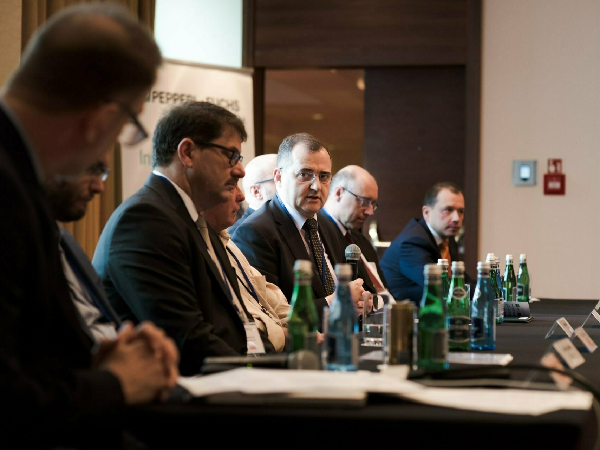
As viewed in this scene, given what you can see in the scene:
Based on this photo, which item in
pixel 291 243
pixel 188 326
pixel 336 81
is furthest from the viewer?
pixel 336 81

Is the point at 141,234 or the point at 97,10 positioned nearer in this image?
the point at 97,10

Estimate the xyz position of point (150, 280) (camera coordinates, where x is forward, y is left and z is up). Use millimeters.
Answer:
(1819, 379, -142)

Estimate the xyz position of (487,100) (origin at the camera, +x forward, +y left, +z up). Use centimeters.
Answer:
(593, -155, 103)

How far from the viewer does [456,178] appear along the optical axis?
6.05 meters

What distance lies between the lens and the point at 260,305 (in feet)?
8.18

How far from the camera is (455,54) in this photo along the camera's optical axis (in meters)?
5.92

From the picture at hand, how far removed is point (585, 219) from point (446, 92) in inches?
60.6

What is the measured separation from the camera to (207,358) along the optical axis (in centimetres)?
142

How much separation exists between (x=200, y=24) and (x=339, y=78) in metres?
2.66

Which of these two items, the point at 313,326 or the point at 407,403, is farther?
the point at 313,326

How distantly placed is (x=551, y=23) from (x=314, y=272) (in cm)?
379

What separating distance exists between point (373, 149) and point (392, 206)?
20.5 inches

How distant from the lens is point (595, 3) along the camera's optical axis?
19.1ft

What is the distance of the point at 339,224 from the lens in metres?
4.66

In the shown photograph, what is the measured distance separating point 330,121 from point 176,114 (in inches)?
350

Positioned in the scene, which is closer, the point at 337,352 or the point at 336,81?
the point at 337,352

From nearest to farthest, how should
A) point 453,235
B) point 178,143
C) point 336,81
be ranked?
point 178,143 < point 453,235 < point 336,81

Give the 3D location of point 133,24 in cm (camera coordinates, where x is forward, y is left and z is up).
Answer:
(119, 28, 33)

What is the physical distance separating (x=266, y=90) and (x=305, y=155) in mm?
5984

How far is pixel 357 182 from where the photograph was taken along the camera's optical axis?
185 inches

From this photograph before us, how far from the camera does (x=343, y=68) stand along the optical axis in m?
6.12

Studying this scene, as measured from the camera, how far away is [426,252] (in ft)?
15.0
